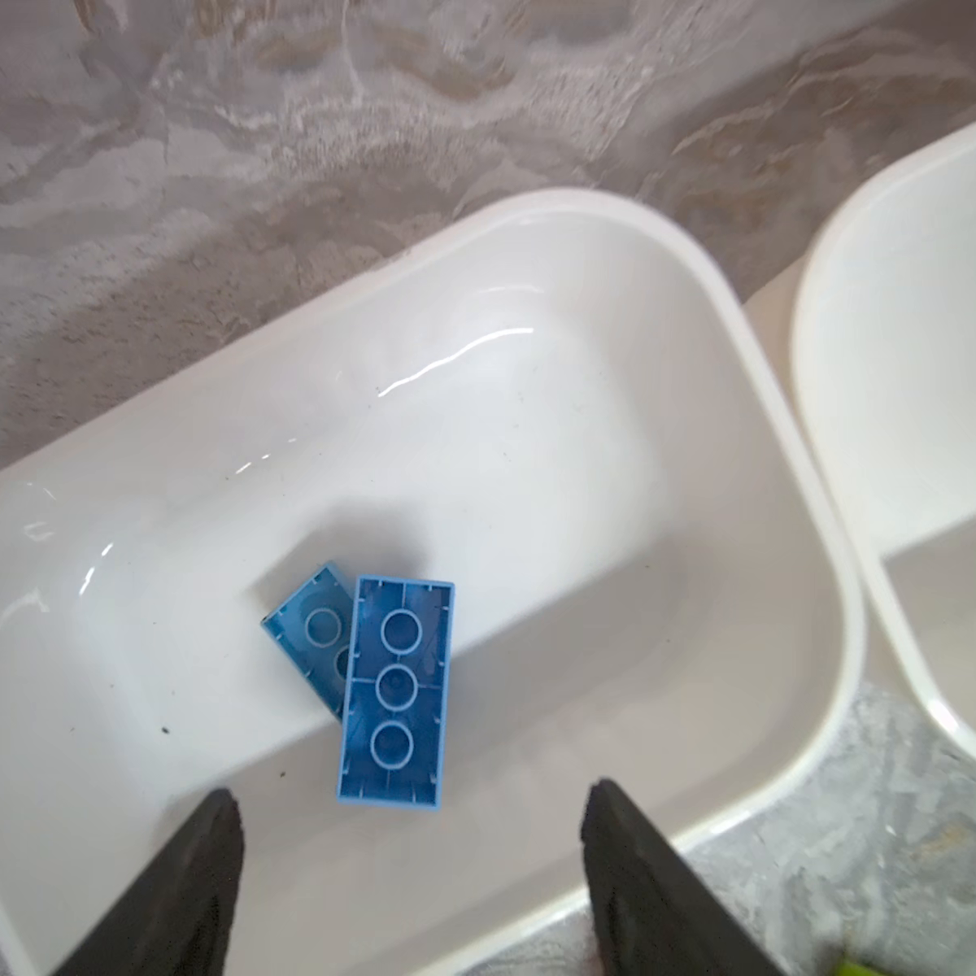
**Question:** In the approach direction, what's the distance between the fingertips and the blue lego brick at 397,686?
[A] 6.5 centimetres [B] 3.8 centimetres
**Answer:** [A]

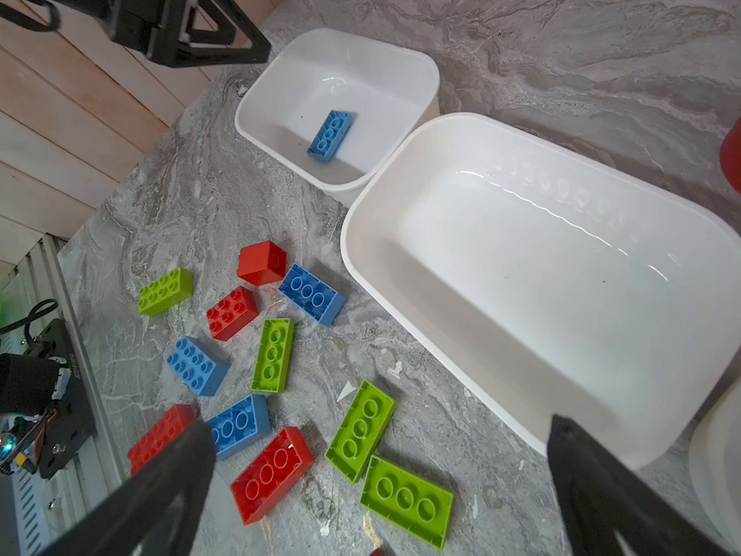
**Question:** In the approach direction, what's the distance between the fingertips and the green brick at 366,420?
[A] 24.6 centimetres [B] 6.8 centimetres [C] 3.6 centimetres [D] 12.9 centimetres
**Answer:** [D]

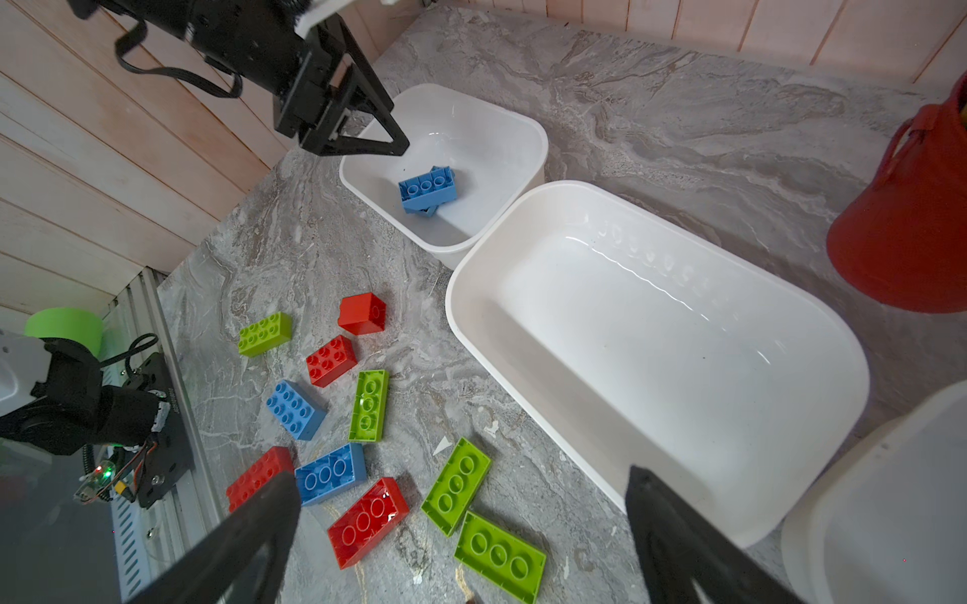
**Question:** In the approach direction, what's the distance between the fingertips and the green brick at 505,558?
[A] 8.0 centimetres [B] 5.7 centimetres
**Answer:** [A]

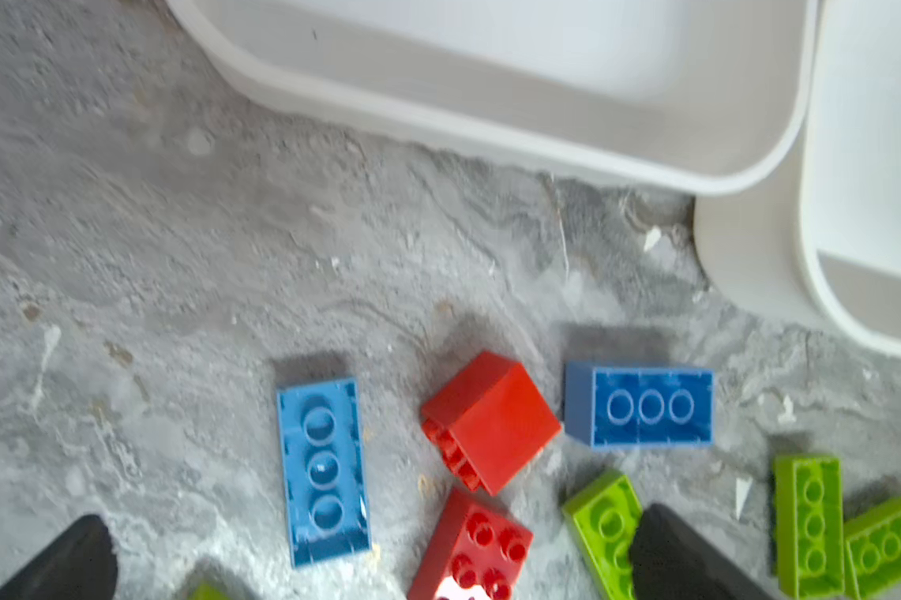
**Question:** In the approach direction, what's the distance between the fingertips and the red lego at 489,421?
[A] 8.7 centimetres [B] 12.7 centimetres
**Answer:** [A]

